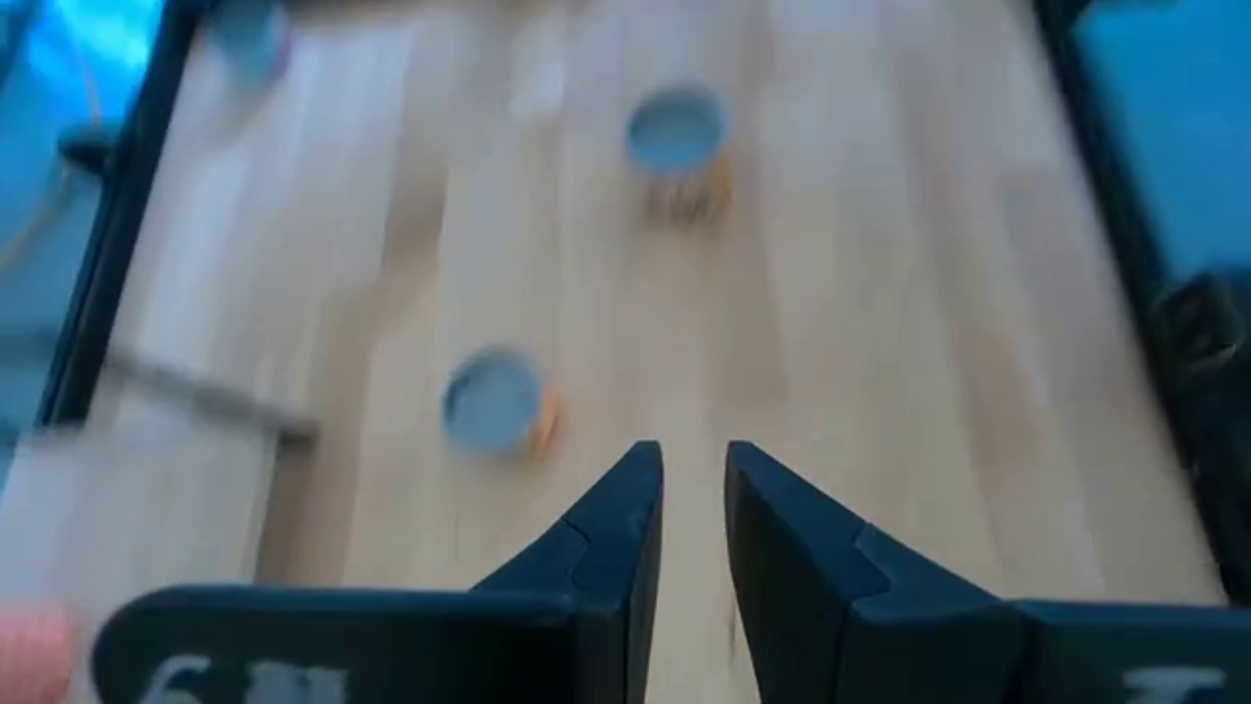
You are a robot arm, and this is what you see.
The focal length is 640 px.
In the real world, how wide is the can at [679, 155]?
60 millimeters.
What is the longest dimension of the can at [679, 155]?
92 millimeters.
